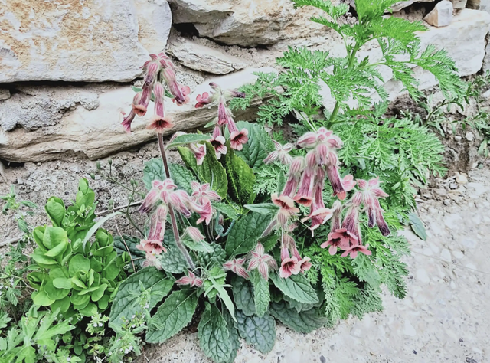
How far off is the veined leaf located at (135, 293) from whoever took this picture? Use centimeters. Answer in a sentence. From where the picture was taken, the veined leaf located at (135, 293) is about 52.4 cm away.
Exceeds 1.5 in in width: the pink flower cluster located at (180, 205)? Yes.
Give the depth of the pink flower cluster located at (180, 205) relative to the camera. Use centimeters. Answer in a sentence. The pink flower cluster located at (180, 205) sits 48.2 cm from the camera.
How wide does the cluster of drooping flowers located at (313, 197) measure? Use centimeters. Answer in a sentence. For the cluster of drooping flowers located at (313, 197), the width is 8.8 cm.
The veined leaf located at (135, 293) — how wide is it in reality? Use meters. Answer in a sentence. The real-world width of the veined leaf located at (135, 293) is close to 0.038 m.
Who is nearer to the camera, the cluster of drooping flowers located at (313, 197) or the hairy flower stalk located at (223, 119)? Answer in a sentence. Of the hairy flower stalk located at (223, 119) and the cluster of drooping flowers located at (313, 197), the one nearer the lens is the cluster of drooping flowers.
